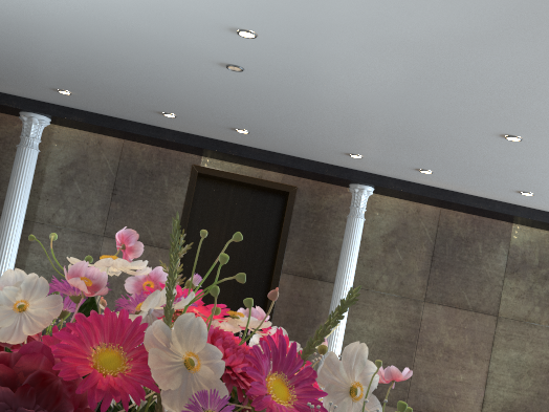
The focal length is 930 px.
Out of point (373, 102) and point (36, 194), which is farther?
point (36, 194)

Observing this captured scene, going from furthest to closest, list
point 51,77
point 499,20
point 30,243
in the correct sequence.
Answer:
point 30,243 → point 51,77 → point 499,20

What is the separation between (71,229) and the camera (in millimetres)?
8263

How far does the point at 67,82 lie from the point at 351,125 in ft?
7.14

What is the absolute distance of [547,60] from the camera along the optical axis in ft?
15.1

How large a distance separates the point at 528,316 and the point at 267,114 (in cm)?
353

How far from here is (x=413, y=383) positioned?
27.9 ft

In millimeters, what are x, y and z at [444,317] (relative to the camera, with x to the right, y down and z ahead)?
(1586, 1036, 8631)

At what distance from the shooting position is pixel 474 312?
8675mm

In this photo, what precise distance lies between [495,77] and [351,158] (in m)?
2.86

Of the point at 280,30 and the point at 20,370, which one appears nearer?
the point at 20,370

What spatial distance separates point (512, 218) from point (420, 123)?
8.78 feet

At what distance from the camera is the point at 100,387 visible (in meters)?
0.56

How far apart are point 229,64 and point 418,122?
136 centimetres

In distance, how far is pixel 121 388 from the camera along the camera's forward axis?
570mm

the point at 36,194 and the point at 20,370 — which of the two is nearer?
the point at 20,370

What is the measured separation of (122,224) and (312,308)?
189 centimetres

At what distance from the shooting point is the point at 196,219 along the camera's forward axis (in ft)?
28.4

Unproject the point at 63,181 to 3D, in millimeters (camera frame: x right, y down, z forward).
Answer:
(-1886, -214, 8302)

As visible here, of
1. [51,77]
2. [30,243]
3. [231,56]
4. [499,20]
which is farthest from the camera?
[30,243]

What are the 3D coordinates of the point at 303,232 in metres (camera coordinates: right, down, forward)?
(0.26, 0.24, 8.54)

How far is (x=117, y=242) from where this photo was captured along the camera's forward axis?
2.81 feet

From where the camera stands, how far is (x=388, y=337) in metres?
8.54
